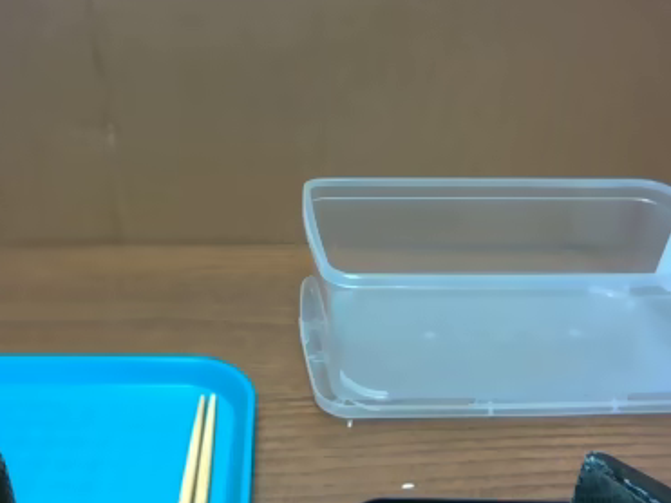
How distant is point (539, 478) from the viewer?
350mm

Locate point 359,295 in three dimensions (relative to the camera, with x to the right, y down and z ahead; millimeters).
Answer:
(13, 27, 353)

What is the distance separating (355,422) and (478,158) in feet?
1.13

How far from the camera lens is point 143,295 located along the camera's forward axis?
52.3cm

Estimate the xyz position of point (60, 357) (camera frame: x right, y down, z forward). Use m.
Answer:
(-0.193, 0.074, 0.396)

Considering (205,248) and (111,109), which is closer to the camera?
(111,109)

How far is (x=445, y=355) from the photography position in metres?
0.38

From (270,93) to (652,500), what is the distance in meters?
0.54

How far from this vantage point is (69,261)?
578 millimetres

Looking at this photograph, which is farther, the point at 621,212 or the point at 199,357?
the point at 621,212

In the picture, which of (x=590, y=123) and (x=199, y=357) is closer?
(x=199, y=357)

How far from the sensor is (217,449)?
1.144ft

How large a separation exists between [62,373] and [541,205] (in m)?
0.41

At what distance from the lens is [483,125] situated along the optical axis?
0.61 meters

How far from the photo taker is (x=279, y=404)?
39.5cm

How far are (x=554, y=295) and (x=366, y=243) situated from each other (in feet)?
0.60

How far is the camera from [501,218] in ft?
1.72
